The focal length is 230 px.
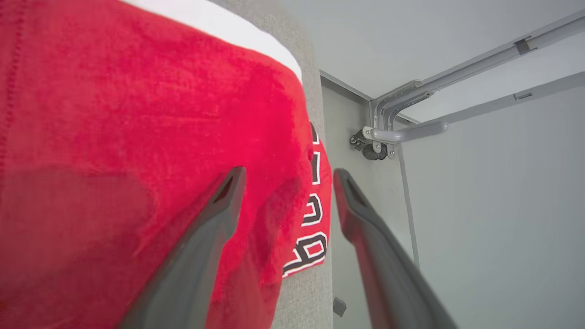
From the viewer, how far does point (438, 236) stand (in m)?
0.67

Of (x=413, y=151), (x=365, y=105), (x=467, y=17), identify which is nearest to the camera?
(x=467, y=17)

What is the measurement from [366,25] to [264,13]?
417 millimetres

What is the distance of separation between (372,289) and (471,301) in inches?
30.75

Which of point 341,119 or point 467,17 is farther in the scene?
point 341,119

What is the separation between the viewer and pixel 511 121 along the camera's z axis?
57.6cm

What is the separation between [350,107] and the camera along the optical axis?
0.81 m

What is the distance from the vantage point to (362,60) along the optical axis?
64.2 centimetres

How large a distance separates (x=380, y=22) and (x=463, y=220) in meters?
0.58

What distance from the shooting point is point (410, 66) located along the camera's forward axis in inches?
25.90

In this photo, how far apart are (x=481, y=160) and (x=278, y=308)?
2.361 ft

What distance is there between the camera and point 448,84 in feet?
2.26

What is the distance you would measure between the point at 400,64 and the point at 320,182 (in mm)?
637

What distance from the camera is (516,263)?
517 millimetres

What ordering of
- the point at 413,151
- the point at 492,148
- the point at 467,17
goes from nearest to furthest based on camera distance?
1. the point at 467,17
2. the point at 492,148
3. the point at 413,151

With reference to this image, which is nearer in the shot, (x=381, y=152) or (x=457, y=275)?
(x=457, y=275)

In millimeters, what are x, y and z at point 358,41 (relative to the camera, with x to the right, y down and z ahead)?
(178, -312, 581)

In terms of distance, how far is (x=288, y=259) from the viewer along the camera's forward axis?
152 mm

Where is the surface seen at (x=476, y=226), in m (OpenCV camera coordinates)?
(0.508, 0.180, 0.594)

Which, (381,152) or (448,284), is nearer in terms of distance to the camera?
(448,284)

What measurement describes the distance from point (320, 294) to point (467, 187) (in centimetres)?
65.2

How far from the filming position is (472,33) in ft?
1.76

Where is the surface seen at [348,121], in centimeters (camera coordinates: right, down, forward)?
(20.6, -14.2, 79.4)
